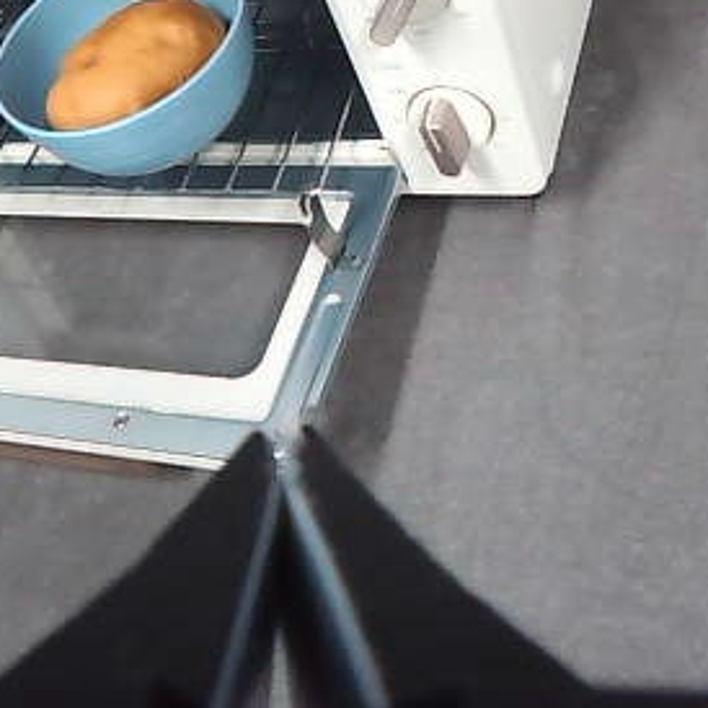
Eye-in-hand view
- Is the potato at pixel (148, 47) neither left of the centre nor in the exact middle of the photo?
A: yes B: no
- B
- If this photo were cut into a left photo and a right photo, which one, right or left, would the blue bowl at pixel (171, 130) mostly fit into?
A: right B: left
- B
